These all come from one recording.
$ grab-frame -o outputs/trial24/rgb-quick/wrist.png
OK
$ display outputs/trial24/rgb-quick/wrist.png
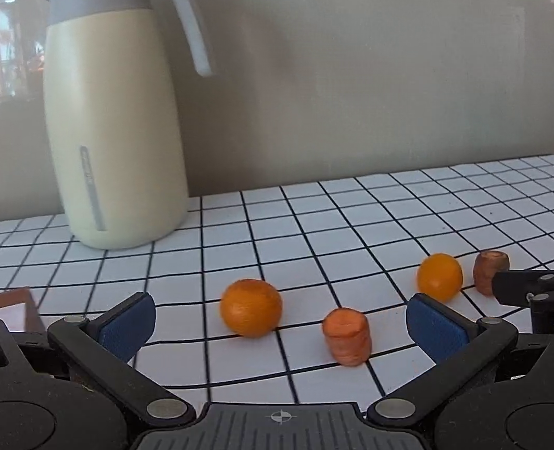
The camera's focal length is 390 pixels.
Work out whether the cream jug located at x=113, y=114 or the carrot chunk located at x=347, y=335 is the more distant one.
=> the cream jug
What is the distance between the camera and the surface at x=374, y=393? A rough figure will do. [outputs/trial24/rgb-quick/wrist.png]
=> roughly 20 centimetres
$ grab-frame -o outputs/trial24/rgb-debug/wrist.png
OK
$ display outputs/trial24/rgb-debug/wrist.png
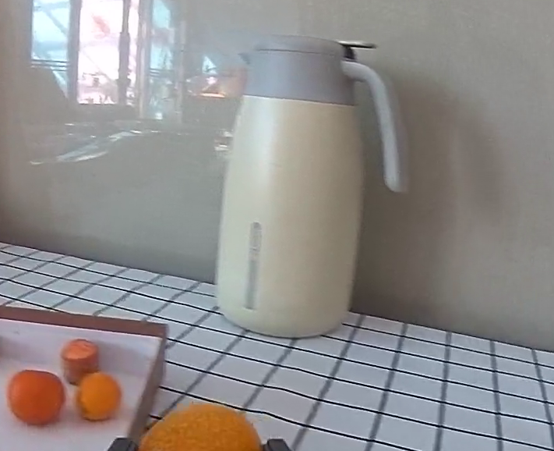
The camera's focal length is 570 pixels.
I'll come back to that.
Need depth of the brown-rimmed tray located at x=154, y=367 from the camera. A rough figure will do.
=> roughly 36 centimetres
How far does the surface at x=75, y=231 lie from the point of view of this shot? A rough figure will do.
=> roughly 75 centimetres
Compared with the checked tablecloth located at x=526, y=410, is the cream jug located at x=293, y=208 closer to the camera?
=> no
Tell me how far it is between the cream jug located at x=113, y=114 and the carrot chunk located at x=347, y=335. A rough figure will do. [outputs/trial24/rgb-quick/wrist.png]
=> roughly 25 centimetres
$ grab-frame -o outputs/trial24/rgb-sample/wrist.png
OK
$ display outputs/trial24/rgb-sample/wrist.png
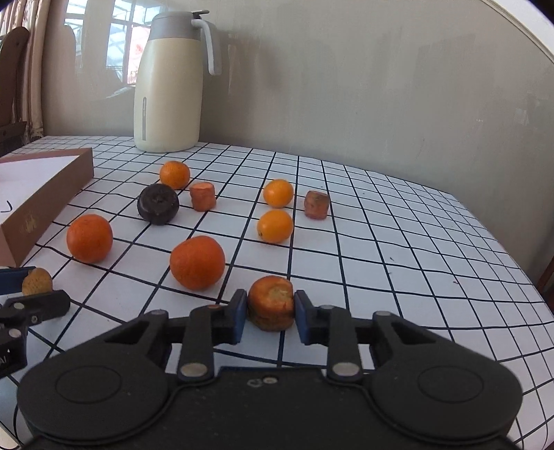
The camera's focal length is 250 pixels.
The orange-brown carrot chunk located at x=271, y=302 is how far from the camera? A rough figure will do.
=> roughly 15 centimetres
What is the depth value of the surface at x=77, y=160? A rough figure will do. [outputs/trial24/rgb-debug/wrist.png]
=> roughly 73 centimetres
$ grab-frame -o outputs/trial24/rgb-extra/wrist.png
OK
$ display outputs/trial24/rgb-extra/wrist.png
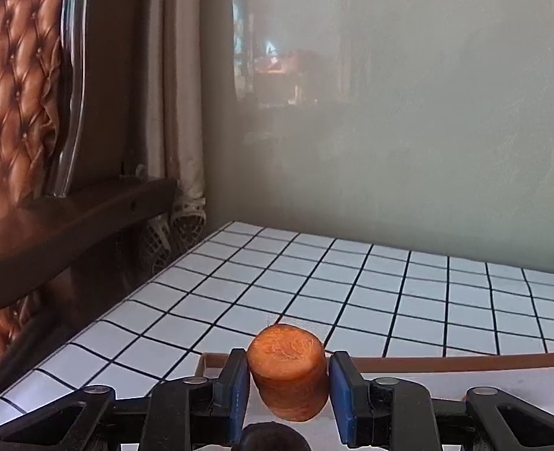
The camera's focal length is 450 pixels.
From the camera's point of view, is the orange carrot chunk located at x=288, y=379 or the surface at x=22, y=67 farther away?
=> the surface at x=22, y=67
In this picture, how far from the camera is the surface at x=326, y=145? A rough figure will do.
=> roughly 57 centimetres
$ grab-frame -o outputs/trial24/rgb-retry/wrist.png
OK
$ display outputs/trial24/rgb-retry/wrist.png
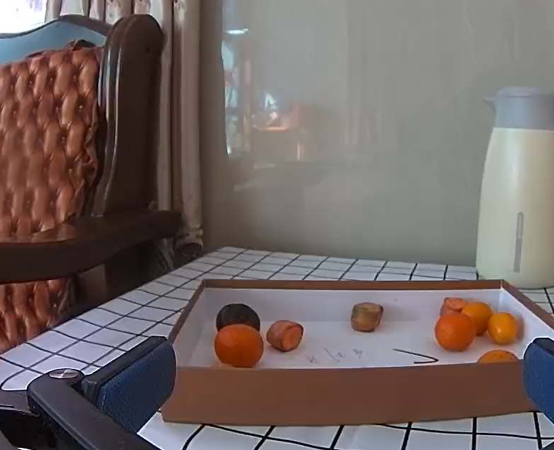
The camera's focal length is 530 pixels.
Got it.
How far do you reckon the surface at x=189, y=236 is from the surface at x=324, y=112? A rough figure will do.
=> roughly 32 centimetres
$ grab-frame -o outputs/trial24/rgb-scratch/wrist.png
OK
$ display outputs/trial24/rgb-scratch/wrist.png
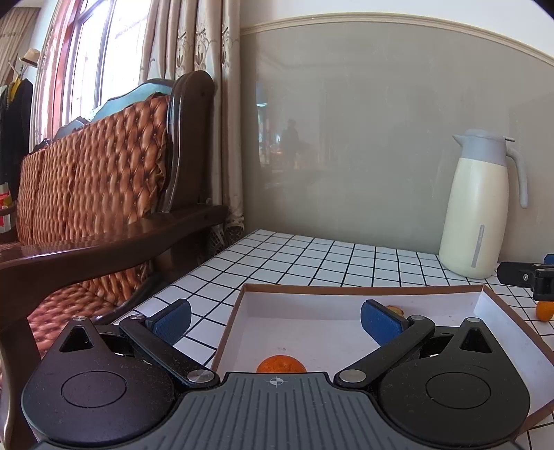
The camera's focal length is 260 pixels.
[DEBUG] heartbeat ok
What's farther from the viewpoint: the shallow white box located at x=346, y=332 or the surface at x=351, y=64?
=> the surface at x=351, y=64
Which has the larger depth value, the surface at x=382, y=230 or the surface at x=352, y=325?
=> the surface at x=382, y=230
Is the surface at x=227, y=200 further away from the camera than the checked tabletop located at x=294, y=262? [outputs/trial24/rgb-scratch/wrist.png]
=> yes
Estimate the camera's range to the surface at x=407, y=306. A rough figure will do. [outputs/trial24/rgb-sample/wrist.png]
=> roughly 19 centimetres
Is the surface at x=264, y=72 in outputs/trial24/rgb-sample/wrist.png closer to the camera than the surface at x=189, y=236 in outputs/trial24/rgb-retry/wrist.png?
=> yes
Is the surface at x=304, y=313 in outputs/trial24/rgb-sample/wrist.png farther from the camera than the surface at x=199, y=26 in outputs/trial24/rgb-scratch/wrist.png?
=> no
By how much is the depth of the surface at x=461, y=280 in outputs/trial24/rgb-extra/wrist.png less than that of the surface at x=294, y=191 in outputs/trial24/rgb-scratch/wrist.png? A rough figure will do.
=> 18 centimetres
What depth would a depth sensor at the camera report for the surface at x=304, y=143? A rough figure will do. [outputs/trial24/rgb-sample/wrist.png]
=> roughly 52 centimetres
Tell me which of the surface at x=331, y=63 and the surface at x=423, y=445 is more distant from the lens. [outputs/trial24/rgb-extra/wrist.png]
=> the surface at x=331, y=63
